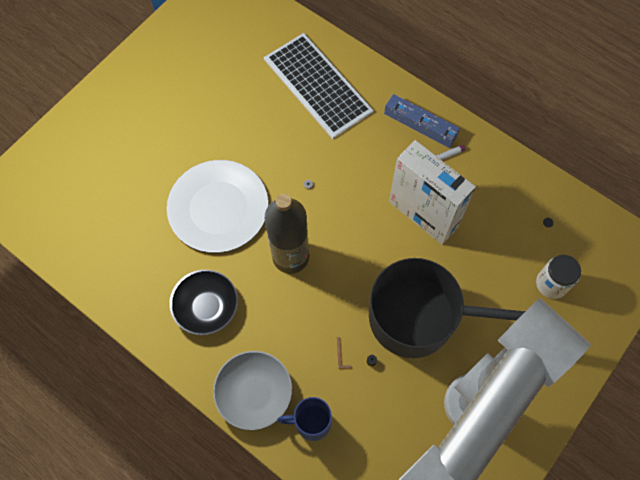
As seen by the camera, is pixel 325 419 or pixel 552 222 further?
pixel 552 222

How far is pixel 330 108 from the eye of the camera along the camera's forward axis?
72.19 inches

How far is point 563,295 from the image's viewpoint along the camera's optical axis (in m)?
1.644

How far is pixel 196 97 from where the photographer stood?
1869 mm

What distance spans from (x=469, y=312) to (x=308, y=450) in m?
0.451

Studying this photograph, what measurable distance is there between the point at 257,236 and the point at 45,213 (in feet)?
1.707

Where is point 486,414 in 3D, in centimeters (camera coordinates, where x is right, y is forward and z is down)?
(25.2, 109.0, 26.4)

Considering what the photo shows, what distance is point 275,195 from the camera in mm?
1763

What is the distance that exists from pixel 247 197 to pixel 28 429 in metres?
1.251

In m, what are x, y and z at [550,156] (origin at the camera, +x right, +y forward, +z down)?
(0.880, 2.754, -0.319)

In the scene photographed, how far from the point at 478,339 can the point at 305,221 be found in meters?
0.489

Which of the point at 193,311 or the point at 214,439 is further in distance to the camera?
the point at 214,439

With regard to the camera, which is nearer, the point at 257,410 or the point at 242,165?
the point at 257,410

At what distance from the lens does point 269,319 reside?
164.7 cm

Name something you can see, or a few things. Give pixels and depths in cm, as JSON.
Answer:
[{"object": "box", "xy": [421, 121], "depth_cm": 178.9}, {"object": "bowl", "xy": [252, 390], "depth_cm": 158.3}]

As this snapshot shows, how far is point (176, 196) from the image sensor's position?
174.7cm

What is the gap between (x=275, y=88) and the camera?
6.159ft

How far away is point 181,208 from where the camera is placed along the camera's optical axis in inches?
68.54
